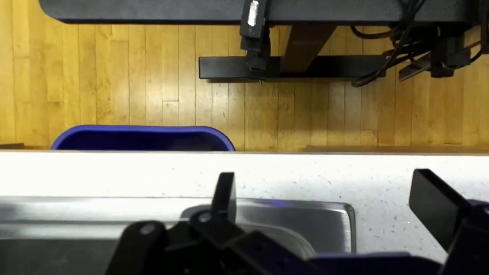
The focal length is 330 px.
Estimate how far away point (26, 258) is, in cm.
42.2
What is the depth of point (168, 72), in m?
1.142
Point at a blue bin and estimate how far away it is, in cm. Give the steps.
Position in the image: (87, 137)
Edges: (58, 137), (229, 139)
Apparent span = √((229 - 58)² + (139 - 137)²) = 171 px
Actual span ≈ 34.8 cm
Distance = focal length × actual span / apparent span = 330 × 34.8 / 171 = 67.2 cm
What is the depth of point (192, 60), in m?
1.139
